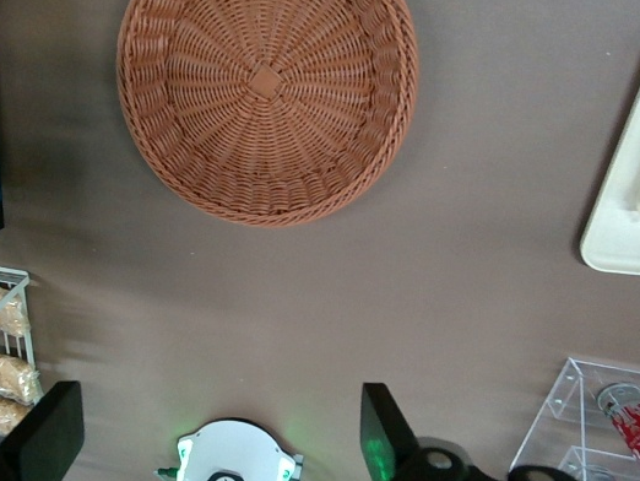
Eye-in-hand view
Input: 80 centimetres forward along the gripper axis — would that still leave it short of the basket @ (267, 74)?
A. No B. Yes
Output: A
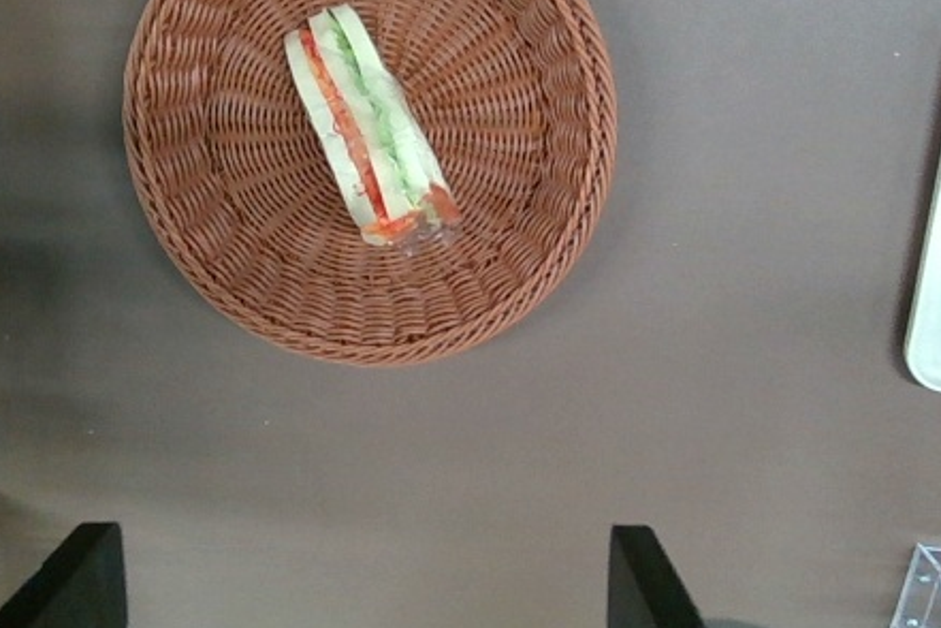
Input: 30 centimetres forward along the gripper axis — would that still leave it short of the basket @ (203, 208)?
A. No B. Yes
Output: B
